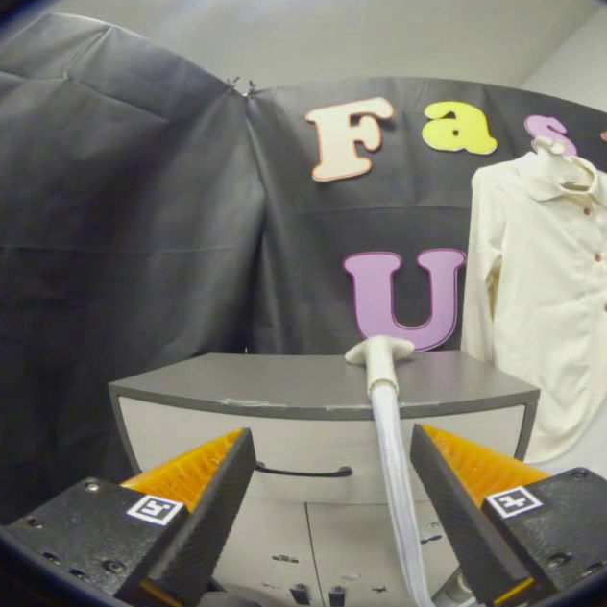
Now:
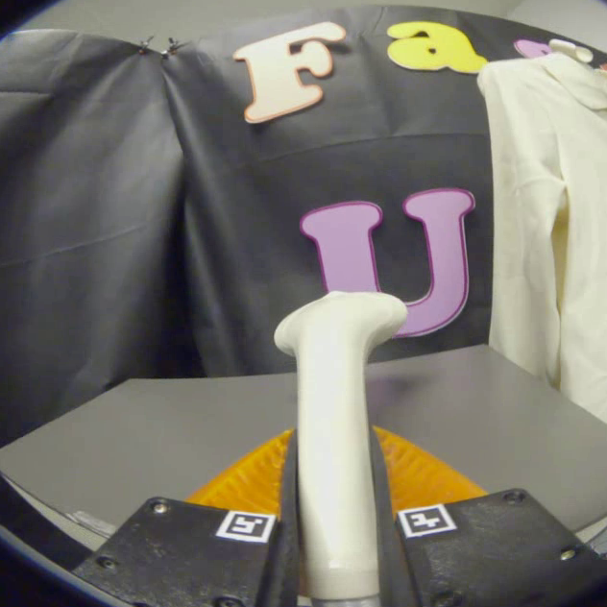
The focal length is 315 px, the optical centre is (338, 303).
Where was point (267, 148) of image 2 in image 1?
[326, 202]
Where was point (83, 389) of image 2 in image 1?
[174, 354]
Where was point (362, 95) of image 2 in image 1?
[399, 170]
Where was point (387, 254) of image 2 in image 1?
[402, 291]
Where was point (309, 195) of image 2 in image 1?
[352, 242]
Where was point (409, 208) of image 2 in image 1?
[421, 260]
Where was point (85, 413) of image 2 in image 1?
[185, 363]
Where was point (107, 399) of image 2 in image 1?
[194, 362]
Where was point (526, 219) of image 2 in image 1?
[477, 273]
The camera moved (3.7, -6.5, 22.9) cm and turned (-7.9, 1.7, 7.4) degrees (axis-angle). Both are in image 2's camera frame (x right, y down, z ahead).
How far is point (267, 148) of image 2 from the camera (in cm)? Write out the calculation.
Same point in image 1: (326, 202)
Lens distortion: too large to triangulate
Depth ≈ 53.4 cm
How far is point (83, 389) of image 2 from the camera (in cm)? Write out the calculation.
Same point in image 1: (174, 354)
Lens distortion: too large to triangulate
Depth ≈ 32.4 cm
